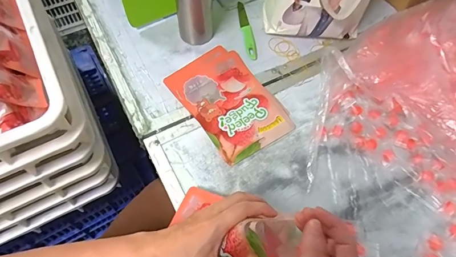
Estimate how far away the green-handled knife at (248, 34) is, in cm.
76.1
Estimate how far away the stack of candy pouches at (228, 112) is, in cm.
65.3
